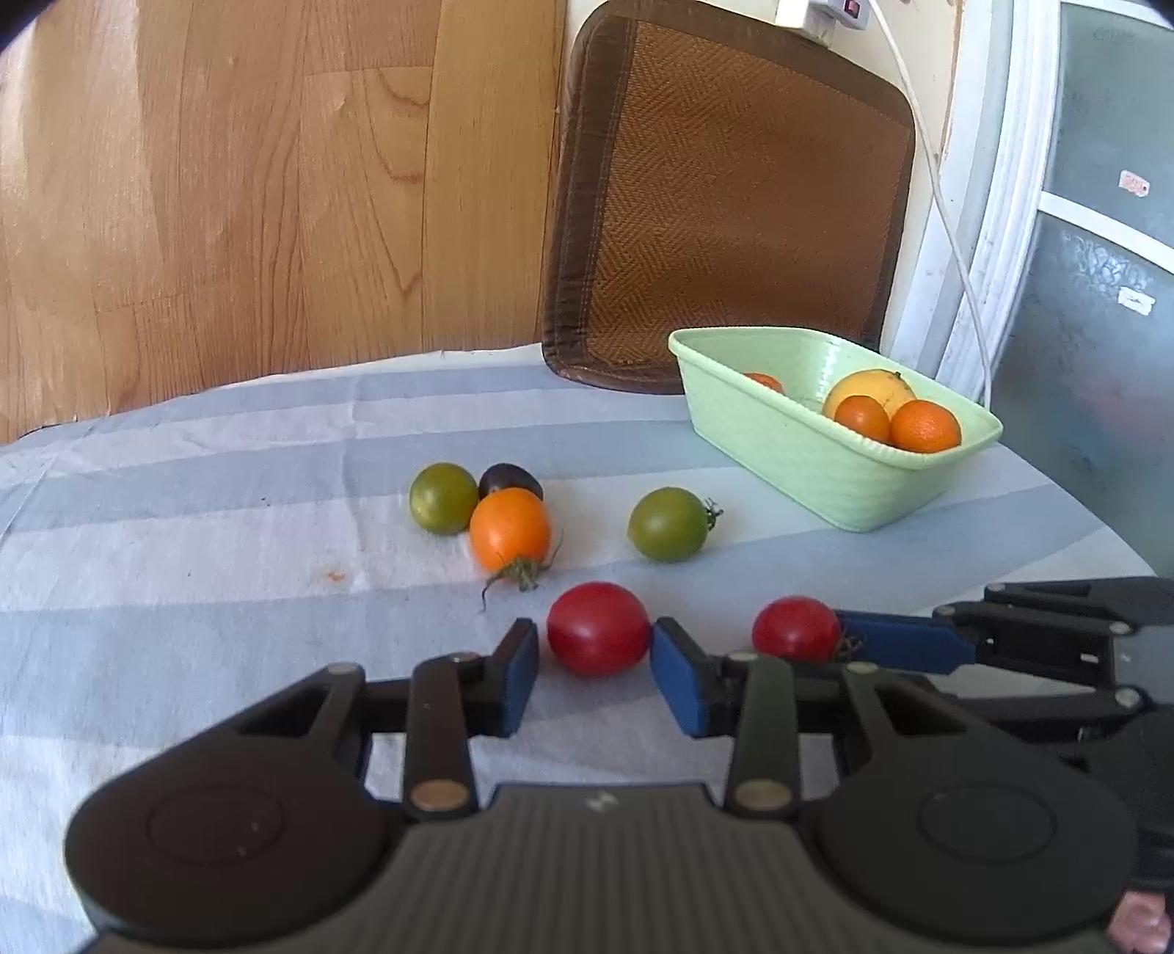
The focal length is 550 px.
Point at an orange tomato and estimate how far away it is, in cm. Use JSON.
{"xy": [511, 525], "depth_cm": 18.6}
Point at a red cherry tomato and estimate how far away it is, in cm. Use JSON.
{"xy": [596, 627], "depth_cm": 14.9}
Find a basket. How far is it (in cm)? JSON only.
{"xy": [862, 485], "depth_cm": 22.6}
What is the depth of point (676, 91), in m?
0.311
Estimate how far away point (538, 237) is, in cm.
37.2
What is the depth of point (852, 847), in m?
0.046
